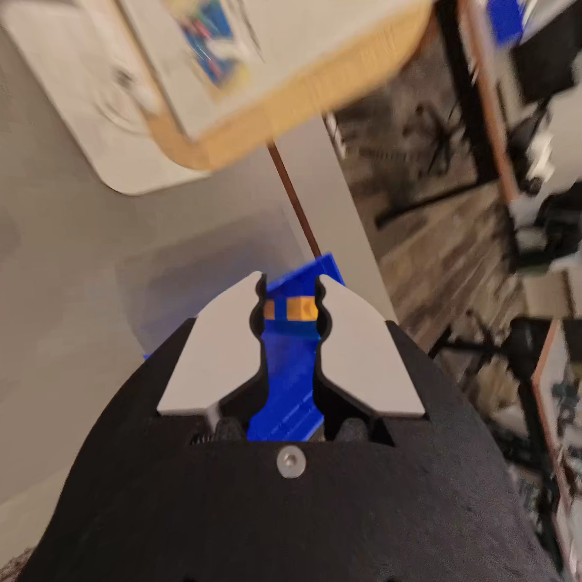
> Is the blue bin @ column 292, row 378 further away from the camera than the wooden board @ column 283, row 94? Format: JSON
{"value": true}
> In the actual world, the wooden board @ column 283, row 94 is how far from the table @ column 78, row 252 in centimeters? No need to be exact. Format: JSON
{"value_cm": 30}
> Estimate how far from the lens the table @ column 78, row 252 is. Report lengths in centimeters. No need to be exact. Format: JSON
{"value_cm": 30}
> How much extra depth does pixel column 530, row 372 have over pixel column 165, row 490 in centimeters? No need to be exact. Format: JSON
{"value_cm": 195}
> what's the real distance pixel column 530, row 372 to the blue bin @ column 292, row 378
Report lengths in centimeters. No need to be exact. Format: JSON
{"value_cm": 253}
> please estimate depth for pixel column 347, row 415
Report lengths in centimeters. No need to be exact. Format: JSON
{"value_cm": 7}
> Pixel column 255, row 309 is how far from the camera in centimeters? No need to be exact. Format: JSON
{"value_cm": 10}
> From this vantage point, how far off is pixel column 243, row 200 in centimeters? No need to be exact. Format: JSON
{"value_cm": 43}
